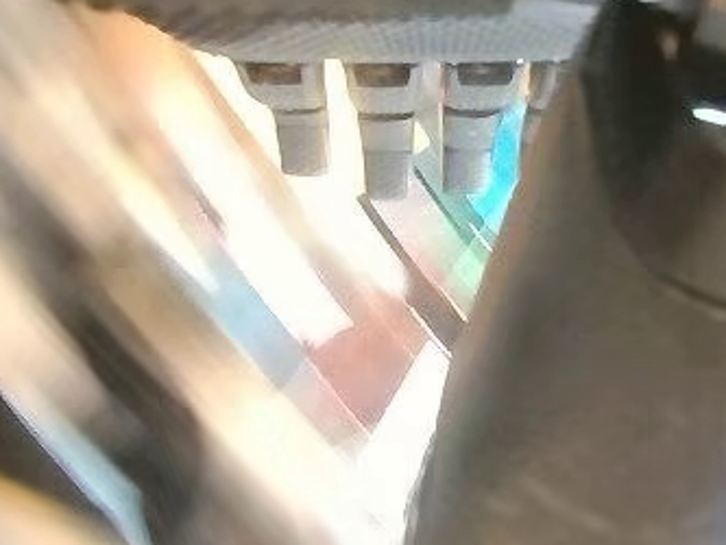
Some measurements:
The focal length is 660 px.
the spot at (657, 51) z-depth	0.050 m.
camera-to-spot at (591, 7) distance	0.062 m.
distance camera to the spot at (506, 513)	0.081 m.
the spot at (600, 338) depth value	0.058 m.
the spot at (657, 51) / the spot at (631, 489) distance	0.046 m.
